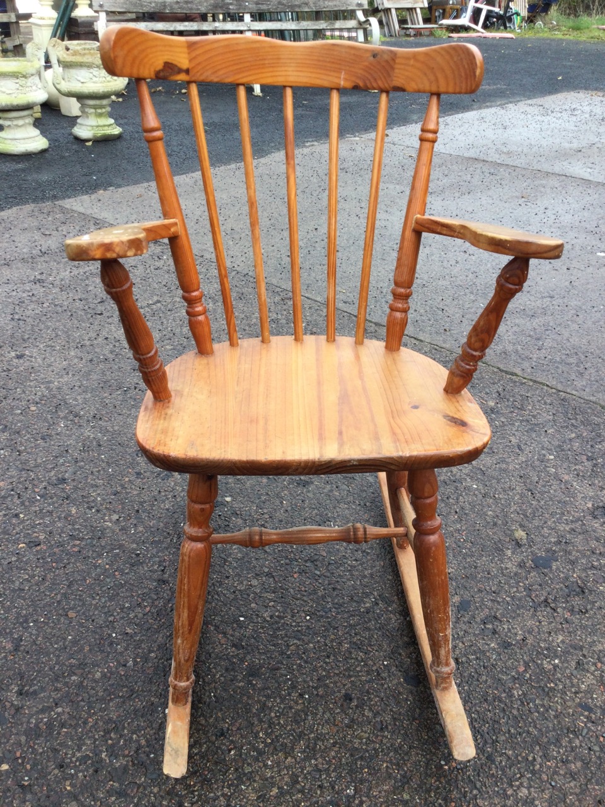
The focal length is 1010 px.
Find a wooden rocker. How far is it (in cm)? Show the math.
Position in the image: (302, 371)
Endpoints: (274, 43), (455, 755)
Apparent span = sqrt((455 - 274)^2 + (755 - 43)^2) = 735 px
Real span ≈ 99.2 cm
Distance = focal length * real span / apparent span = 1010 * 99.2 / 735 = 136.3 cm
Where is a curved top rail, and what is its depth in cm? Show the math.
Position in the image: (291, 60)
Endpoints: (101, 51), (481, 74)
Apparent span = sqrt((481 - 101)^2 + (74 - 51)^2) = 381 px
Real span ≈ 53.0 cm
Distance = focal length * real span / apparent span = 1010 * 53.0 / 381 = 140.5 cm
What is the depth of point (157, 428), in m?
1.296
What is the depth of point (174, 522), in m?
1.724
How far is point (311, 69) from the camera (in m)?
1.432
